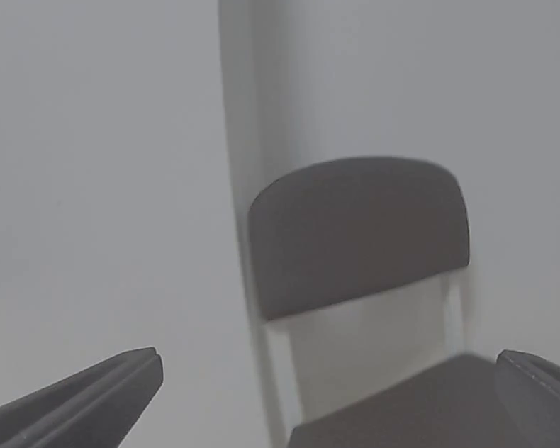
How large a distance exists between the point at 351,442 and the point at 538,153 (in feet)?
2.180

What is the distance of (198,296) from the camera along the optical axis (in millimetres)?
485

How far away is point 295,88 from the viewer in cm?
68.8

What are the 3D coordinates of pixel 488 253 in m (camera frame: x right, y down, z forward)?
(0.442, 0.072, 0.707)

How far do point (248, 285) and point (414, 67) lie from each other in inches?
20.66

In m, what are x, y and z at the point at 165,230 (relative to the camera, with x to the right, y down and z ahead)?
(-0.149, 0.009, 0.473)

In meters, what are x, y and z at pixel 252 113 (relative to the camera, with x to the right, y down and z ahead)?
(-0.051, -0.191, 0.621)

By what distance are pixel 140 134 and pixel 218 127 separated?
10.6 centimetres

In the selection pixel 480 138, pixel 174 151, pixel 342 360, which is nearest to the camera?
pixel 174 151

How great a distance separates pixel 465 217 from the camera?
1.922 feet

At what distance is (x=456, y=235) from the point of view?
1.895ft

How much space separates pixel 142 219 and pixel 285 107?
0.370 metres

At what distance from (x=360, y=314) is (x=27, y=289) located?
0.612 m

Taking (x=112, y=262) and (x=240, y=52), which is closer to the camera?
(x=112, y=262)

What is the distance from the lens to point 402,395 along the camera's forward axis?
20.76 inches

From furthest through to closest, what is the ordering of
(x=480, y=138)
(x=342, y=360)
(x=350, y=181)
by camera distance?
(x=342, y=360), (x=480, y=138), (x=350, y=181)

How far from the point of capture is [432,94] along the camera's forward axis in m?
0.660

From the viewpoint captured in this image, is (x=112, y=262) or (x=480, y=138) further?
(x=480, y=138)

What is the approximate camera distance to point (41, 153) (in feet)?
1.562

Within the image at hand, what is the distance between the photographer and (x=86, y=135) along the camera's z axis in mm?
462

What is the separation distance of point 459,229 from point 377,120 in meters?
0.267

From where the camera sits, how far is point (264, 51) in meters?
0.678

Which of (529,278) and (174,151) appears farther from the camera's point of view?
(529,278)
